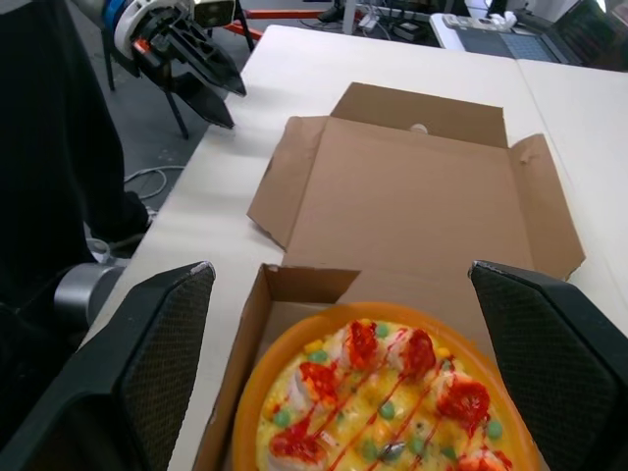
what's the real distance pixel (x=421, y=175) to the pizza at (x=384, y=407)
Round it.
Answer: 24 centimetres
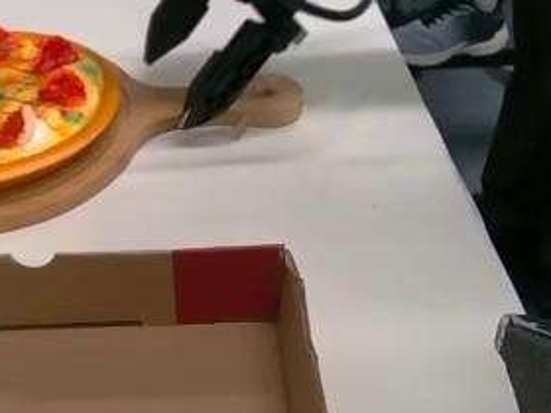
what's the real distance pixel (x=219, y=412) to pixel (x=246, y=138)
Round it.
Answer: 20 centimetres
